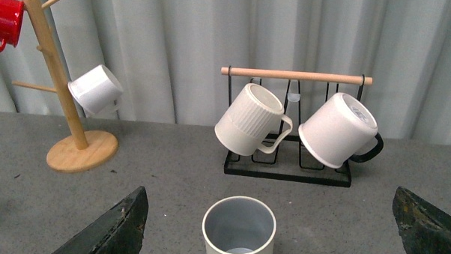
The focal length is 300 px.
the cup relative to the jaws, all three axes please 12 mm to the left; 276 mm down; 195 mm forward.
